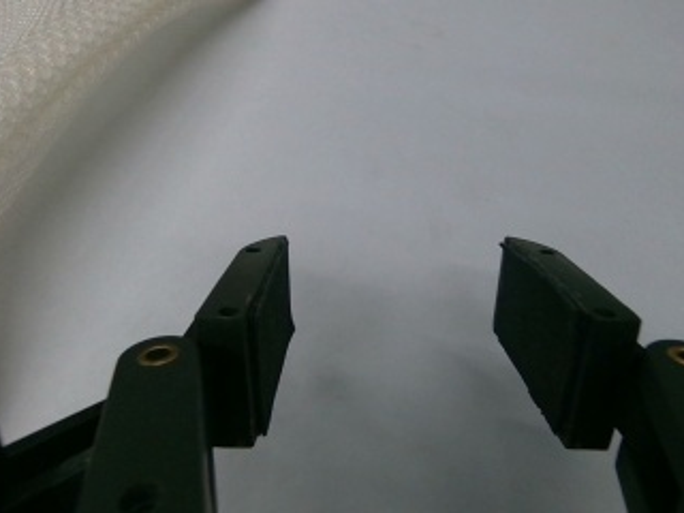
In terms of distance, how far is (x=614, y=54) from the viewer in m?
0.186

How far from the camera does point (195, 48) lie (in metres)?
0.205

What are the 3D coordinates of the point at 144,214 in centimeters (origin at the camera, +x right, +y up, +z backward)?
(-6.5, 1.4, -15.3)

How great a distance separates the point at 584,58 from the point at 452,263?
0.386 feet

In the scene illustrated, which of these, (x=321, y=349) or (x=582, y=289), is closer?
(x=582, y=289)

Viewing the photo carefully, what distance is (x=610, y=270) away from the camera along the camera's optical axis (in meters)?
0.130

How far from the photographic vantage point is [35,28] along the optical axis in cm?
14.9

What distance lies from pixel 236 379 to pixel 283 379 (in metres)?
0.050

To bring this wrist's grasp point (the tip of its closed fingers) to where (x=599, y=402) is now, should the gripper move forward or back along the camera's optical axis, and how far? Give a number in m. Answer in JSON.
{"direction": "back", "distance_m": 0.041}

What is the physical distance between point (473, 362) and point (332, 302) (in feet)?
0.134

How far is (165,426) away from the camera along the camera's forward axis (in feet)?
0.172

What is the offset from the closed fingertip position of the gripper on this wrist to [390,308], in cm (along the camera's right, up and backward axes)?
(0.2, -0.6, -1.6)

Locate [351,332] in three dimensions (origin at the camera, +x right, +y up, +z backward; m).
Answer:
(0.003, -0.020, -0.124)

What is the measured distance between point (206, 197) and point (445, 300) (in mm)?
85

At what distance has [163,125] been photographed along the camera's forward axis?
0.583ft

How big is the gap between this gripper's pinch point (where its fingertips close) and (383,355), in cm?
1.9

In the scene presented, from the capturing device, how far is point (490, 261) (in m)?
0.134

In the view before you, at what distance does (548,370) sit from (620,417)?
0.013m

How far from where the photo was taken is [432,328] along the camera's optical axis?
124mm

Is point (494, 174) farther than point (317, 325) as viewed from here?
Yes

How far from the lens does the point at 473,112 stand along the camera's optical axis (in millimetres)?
171

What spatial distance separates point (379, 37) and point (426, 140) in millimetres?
67

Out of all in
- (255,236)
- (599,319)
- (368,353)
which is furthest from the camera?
(255,236)

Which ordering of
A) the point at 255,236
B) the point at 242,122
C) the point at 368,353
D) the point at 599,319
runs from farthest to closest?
1. the point at 242,122
2. the point at 255,236
3. the point at 368,353
4. the point at 599,319

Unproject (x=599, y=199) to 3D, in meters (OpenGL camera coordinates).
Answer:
(0.082, 0.018, -0.145)

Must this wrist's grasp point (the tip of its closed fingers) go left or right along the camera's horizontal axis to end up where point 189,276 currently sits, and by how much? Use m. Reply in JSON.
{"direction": "left", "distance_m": 0.057}

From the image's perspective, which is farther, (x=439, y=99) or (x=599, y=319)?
(x=439, y=99)
